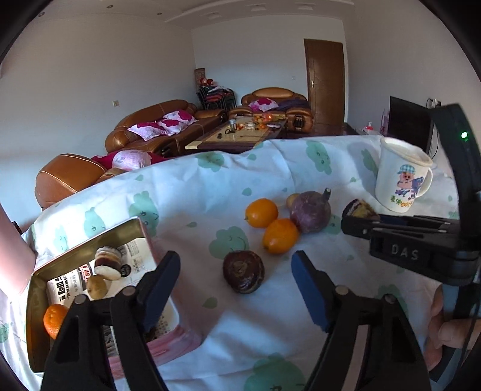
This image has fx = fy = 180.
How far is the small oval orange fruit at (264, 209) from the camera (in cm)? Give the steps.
Actual size ≈ 3.9 cm
Endpoints: (249, 223), (273, 202)
Apparent size = √((273 - 249)² + (223 - 202)²) = 32 px
Distance from the camera = focal length · actual size / apparent size = 180 · 3.9 / 32 = 21.9 cm
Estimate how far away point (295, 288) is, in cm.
15.4
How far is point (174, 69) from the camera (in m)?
2.888
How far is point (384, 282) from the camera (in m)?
0.131
